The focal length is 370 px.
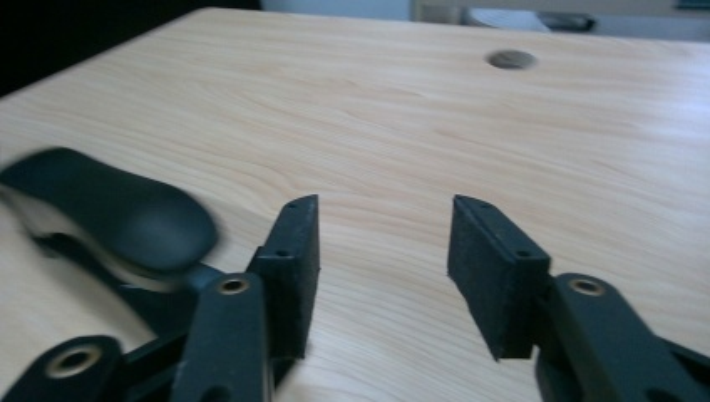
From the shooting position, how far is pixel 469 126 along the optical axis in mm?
307

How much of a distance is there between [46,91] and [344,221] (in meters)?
0.47

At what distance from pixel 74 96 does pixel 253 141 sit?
28.3 cm

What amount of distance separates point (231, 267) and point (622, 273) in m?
0.22

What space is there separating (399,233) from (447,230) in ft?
0.10

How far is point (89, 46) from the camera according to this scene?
587 millimetres

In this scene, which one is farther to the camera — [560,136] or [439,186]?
[560,136]

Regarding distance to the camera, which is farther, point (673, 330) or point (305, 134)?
point (305, 134)

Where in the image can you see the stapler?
[108,208]

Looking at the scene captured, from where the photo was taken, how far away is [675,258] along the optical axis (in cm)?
19.7

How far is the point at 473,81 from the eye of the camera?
1.185 ft

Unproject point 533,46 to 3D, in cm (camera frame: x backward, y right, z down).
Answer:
(-40.8, 20.2, -17.5)

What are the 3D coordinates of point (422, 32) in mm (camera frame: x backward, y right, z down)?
(-467, 88, -216)

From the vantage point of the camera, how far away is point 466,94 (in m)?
0.34

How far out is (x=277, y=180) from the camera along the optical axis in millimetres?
282

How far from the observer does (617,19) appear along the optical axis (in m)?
1.21

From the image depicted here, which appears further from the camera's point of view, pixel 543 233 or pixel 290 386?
pixel 543 233

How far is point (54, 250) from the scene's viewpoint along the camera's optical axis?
0.760ft
